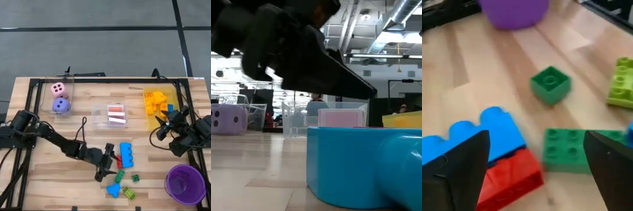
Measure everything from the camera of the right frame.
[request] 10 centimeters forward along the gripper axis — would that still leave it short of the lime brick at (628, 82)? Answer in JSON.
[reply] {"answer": false}
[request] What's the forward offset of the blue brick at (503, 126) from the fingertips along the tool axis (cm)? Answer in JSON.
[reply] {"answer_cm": 4.6}
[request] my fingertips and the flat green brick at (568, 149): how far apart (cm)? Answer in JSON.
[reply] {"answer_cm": 5.0}
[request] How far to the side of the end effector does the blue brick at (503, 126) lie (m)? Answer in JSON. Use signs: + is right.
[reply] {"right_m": -0.026}
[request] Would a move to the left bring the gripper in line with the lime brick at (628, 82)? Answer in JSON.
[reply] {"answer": false}
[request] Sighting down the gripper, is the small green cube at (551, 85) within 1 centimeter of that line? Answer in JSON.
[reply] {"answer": false}
